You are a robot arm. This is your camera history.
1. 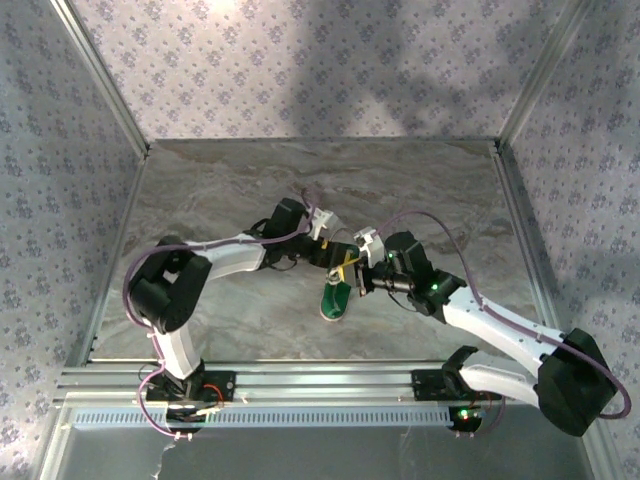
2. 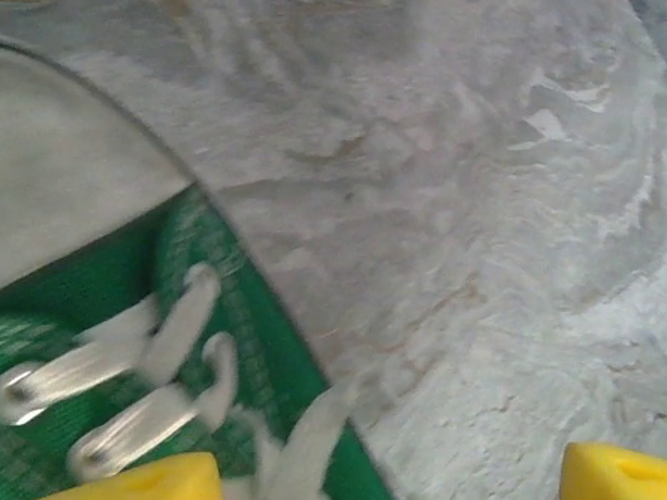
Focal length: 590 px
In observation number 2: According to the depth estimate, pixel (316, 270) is 20.3 centimeters from the camera.
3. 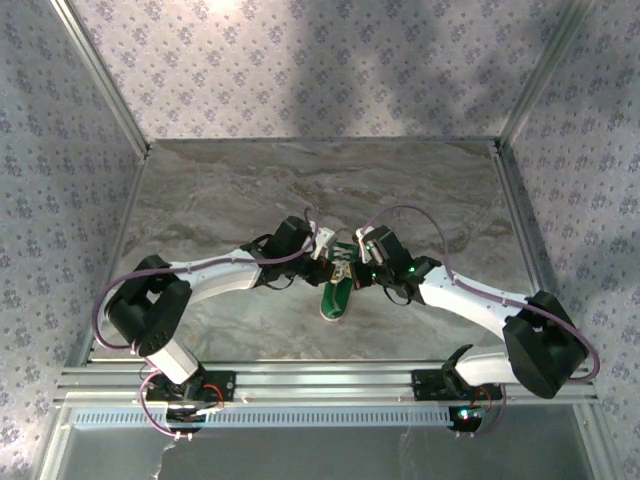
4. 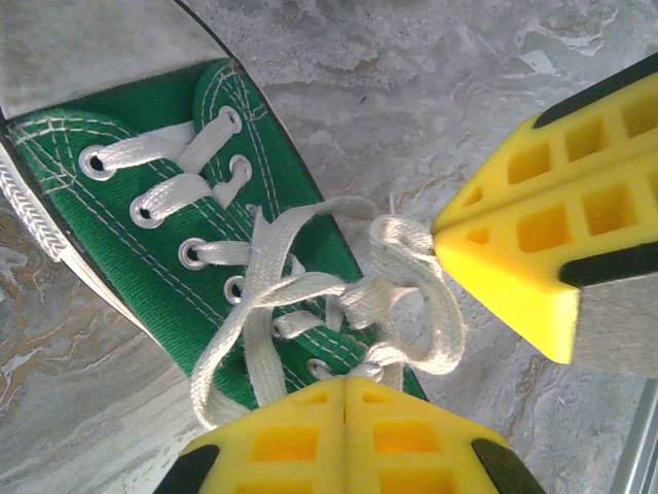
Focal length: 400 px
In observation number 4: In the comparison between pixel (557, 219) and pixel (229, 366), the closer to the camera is pixel (557, 219).
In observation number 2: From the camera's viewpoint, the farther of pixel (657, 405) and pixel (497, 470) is pixel (657, 405).
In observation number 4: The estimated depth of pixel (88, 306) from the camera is 13.6 centimeters.
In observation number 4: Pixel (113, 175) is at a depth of 11.2 centimeters.
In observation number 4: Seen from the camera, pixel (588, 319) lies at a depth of 7.6 centimeters.
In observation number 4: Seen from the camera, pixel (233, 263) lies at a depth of 11.7 centimeters.
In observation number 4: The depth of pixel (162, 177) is 11.5 centimeters.
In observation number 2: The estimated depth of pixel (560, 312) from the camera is 28.0 centimeters.
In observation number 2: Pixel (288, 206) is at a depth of 20.4 centimeters.
